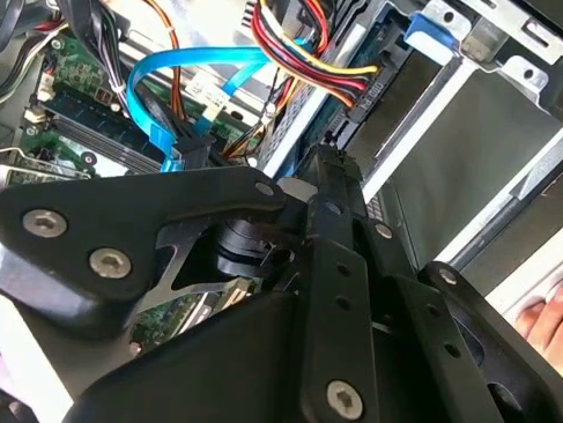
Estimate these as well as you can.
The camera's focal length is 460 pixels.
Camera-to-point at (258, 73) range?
31.7 cm

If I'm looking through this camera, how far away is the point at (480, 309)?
10.8 cm

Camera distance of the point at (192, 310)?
33.0 cm

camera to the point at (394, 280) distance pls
9.9 cm

